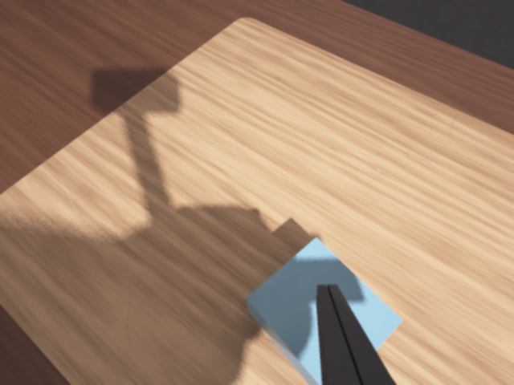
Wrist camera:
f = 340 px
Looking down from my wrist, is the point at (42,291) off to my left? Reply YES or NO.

YES

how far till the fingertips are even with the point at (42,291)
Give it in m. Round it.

The point at (42,291) is 0.06 metres ahead.

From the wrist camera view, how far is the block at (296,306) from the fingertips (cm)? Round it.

roughly 4 centimetres

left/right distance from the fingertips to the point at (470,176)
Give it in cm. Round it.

My estimate is 12 centimetres to the right.

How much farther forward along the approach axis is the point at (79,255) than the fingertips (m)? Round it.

Something like 0.08 metres.

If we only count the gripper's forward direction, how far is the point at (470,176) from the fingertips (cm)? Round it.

Around 12 centimetres forward.

